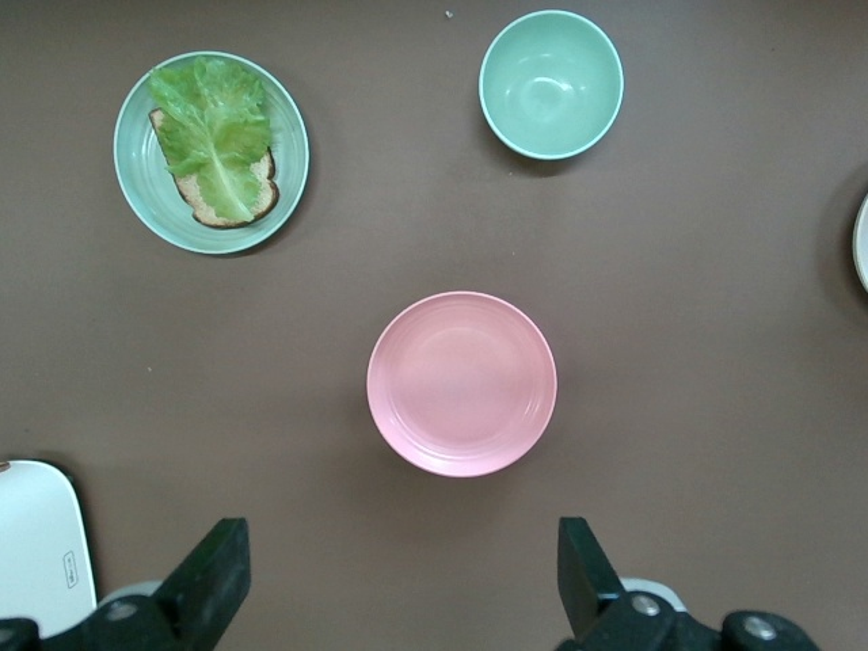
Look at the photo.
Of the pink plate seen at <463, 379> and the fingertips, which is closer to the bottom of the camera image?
The fingertips are closer to the bottom edge than the pink plate seen at <463, 379>.
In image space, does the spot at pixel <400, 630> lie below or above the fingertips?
In the picture, the spot at pixel <400, 630> is below the fingertips.
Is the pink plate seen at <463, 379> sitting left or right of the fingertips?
Right, as far as I can tell.
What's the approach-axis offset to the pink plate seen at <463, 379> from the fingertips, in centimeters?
40.3 centimeters forward.
